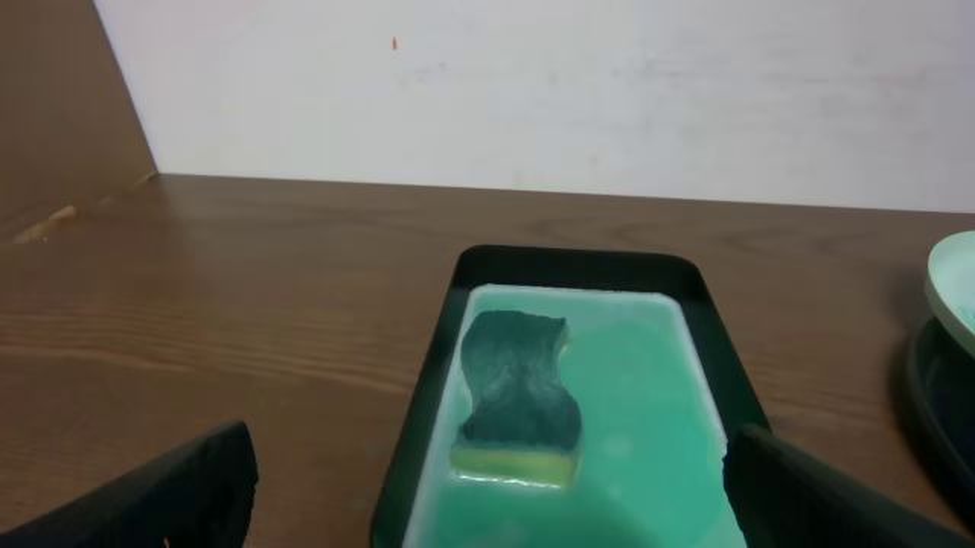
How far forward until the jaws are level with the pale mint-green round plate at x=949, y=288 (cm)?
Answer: 25.3 centimeters.
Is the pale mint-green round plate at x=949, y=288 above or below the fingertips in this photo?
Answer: Above.
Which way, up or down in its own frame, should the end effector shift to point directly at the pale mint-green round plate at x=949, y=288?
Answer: Down.
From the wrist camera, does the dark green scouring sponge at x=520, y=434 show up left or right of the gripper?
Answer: Right.
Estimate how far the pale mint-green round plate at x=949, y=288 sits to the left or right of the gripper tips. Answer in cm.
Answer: 34.1 centimeters to the right.
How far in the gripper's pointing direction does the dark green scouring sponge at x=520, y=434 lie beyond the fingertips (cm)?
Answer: 14.9 centimeters.
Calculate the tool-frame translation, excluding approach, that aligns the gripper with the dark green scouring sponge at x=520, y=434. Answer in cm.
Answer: 1.7 centimeters to the right, 13.9 centimeters down.
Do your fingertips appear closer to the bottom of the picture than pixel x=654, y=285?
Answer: Yes.
